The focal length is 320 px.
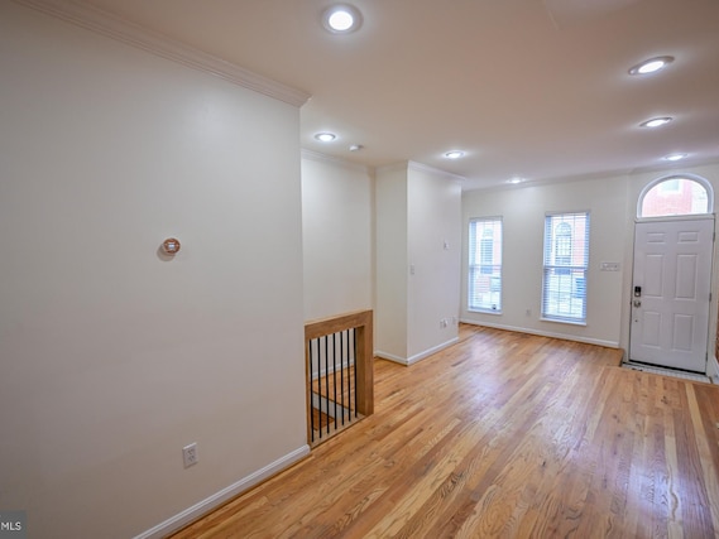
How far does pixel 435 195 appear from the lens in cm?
452

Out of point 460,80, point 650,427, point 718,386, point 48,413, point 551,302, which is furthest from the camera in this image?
point 551,302

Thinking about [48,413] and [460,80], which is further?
[460,80]

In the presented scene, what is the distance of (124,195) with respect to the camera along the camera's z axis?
1479 millimetres

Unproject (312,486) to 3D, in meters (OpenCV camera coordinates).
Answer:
(-0.31, 1.40, 2.06)

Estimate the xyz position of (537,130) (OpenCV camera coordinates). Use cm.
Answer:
(159, -126, 300)

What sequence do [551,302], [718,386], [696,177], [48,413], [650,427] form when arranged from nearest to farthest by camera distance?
[48,413] < [650,427] < [718,386] < [696,177] < [551,302]

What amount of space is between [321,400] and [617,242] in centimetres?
478

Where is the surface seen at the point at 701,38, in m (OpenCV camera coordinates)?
(1.70, -1.15, 1.70)

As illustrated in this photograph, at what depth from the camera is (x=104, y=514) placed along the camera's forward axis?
4.77ft

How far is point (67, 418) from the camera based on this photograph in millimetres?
1344

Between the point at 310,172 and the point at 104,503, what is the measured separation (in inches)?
124

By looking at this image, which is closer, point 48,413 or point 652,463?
point 48,413

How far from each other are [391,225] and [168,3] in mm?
3174

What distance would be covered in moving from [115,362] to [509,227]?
234 inches

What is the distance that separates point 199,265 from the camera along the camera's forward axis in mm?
1733

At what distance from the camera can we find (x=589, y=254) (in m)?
5.15

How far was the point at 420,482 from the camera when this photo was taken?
2.12 meters

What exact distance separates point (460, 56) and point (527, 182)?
14.5 feet

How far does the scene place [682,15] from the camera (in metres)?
1.53

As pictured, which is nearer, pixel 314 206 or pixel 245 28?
pixel 245 28

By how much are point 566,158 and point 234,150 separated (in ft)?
12.8

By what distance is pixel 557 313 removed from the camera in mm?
5537
